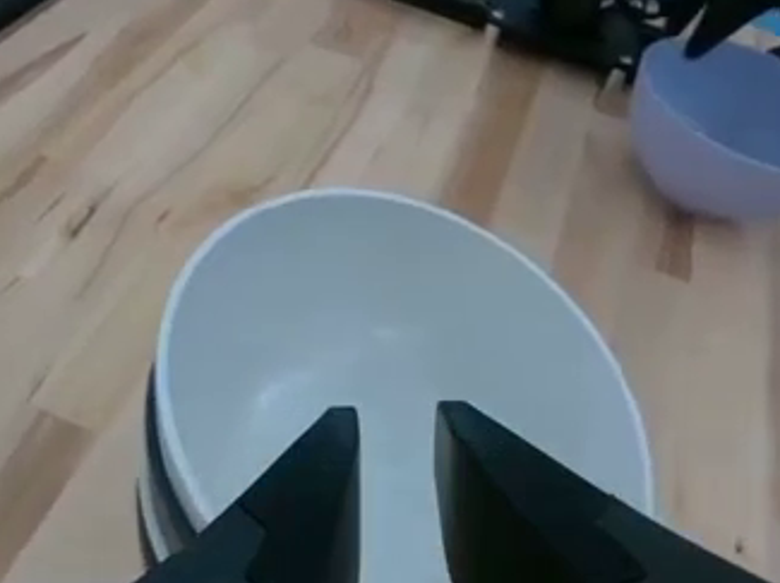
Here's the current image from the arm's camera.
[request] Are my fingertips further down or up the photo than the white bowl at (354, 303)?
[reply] Down.
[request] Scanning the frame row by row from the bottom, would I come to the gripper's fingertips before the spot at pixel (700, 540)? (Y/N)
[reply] N.
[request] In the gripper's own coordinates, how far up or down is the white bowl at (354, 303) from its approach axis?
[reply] Down: 3.2 centimeters.
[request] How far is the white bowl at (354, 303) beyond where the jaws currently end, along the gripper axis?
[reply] Roughly 14.4 centimeters.
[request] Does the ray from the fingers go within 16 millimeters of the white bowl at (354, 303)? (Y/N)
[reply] N.
